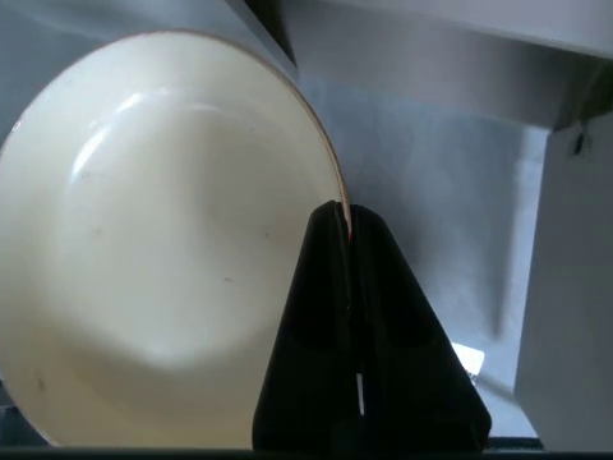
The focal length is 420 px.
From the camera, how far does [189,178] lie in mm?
171

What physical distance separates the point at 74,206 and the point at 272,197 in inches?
3.47

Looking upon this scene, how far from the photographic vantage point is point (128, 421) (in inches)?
6.39

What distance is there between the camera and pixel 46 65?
687 mm

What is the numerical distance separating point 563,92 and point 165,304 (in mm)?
607

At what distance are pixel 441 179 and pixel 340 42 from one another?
28.4cm

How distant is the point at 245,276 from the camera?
0.549 feet

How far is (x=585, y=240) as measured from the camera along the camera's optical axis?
17.38 inches

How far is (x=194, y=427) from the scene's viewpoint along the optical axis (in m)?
0.16

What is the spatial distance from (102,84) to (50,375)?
0.379 ft

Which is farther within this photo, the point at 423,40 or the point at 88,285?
the point at 423,40

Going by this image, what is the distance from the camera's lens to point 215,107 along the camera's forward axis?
0.534 ft

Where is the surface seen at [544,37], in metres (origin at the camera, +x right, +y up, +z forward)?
(0.189, 0.152, 0.323)

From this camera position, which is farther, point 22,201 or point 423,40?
point 423,40

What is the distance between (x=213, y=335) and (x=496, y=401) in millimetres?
723

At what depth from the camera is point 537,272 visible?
580 millimetres

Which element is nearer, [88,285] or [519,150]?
[88,285]

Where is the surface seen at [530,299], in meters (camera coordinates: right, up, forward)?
(0.324, -0.101, 0.593)

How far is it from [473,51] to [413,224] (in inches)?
11.58

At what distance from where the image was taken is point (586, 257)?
0.43m

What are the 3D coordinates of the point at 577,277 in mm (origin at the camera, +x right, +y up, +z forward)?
(301, -53, 453)
